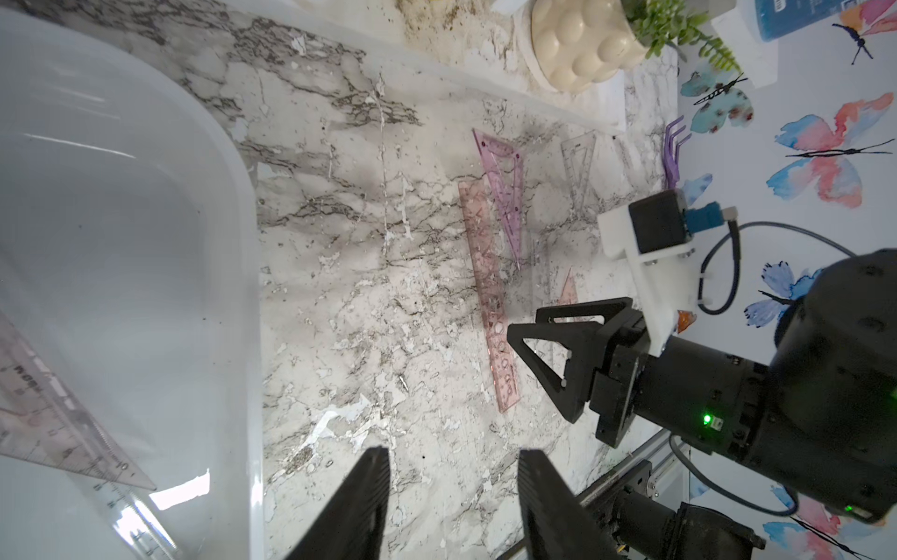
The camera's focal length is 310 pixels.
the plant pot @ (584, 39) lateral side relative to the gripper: Right.
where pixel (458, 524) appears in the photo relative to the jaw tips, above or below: Below.
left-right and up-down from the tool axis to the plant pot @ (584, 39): 12cm right, then 14cm up.
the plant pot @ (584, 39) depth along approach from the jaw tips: 28cm.
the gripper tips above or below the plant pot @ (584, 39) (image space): Below.
